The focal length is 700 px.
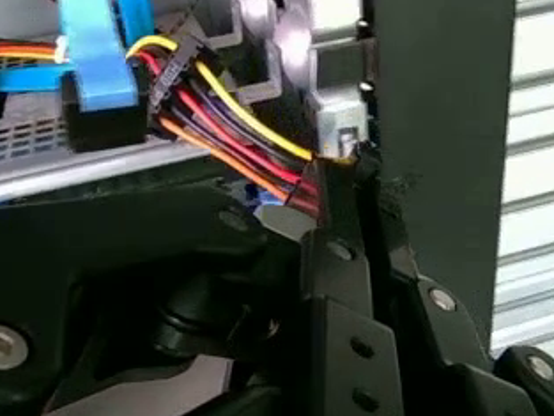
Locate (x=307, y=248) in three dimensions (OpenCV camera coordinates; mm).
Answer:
(5, 7, 119)

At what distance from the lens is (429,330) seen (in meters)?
0.111

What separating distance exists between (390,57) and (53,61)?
131mm

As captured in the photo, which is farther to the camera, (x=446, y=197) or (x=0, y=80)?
(x=0, y=80)

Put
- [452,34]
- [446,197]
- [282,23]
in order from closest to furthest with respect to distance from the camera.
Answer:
[452,34], [446,197], [282,23]

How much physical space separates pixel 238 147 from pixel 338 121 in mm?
26

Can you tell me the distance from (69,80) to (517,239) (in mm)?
380

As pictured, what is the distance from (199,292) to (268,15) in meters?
0.148

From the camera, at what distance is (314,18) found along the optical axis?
160mm

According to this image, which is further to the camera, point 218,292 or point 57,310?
point 218,292

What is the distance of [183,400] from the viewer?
223 mm

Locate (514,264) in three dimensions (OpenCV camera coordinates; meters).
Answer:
(0.154, 0.037, 0.449)

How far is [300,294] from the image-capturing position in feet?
0.358

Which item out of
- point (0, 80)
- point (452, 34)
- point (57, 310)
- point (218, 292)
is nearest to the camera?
point (57, 310)

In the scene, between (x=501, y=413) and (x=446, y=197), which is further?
(x=446, y=197)

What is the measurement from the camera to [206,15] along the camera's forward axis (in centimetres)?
31.7

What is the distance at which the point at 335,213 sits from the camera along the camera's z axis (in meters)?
0.132

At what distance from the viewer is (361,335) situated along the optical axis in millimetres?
96

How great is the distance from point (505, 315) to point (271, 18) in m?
0.318

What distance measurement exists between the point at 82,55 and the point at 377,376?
0.221ft

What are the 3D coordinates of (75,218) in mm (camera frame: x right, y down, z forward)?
(-28, 2, 98)

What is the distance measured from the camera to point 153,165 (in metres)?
0.190

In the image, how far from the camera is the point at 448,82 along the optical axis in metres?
0.170
